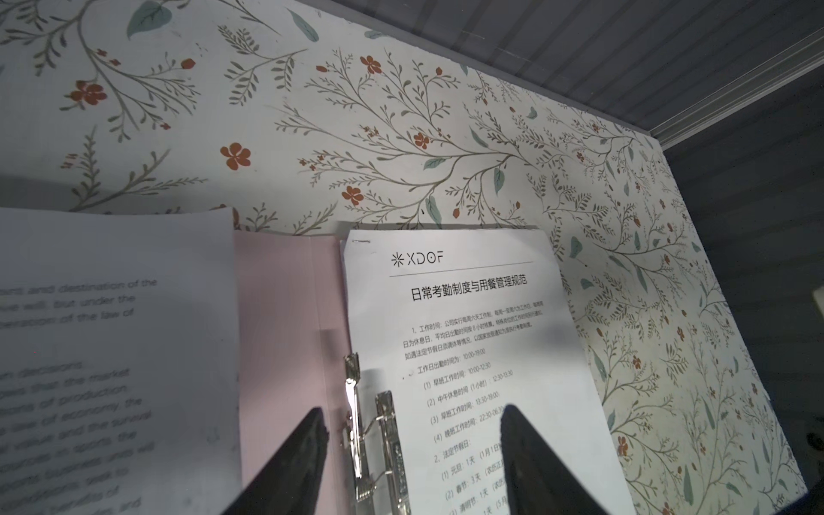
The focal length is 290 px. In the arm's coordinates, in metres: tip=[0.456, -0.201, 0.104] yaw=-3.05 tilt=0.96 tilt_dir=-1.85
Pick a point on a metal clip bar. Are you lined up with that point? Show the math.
Metal clip bar: at (356, 424)
Where the gripper would land if lowered vertically: (344, 411)
Offset right in the image: about 0.008 m
Offset up in the image: about -0.006 m
Image right, in the arm's axes = (cos(yaw), sin(yaw)) = (cos(-3.05), sin(-3.05)) = (-0.996, -0.091)
Image up, in the arm's axes = (-sin(yaw), cos(yaw)) = (0.091, -0.996)
Move = offset right * image right + offset up * image up = 0.008 * (-0.996, -0.091) + (-0.006) * (0.091, -0.996) = (-0.009, 0.005) m
New position = tip + move = (0.456, -0.201) + (-0.009, 0.005) = (0.447, -0.196) m
Length of the move = sqrt((-0.009)^2 + 0.005^2) = 0.010 m
Lined up (within 0.02 m)? 0.010 < 0.02, so yes
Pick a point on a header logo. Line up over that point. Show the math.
Header logo: at (417, 259)
Where the gripper would land if lowered vertically: (344, 411)
Offset right in the image: about 0.046 m
Offset up in the image: about 0.092 m
Image right, in the arm's axes = (cos(yaw), sin(yaw)) = (cos(-3.05), sin(-3.05)) = (-0.996, -0.091)
Image up, in the arm's axes = (-sin(yaw), cos(yaw)) = (0.091, -0.996)
Move = offset right * image right + offset up * image up = 0.046 * (-0.996, -0.091) + 0.092 * (0.091, -0.996) = (-0.037, -0.096) m
New position = tip + move = (0.456, -0.201) + (-0.037, -0.096) = (0.419, -0.297) m
Length of the move = sqrt((-0.037)^2 + (-0.096)^2) = 0.103 m
Lined up to begin with (within 0.02 m)? 0.103 >= 0.02, so no
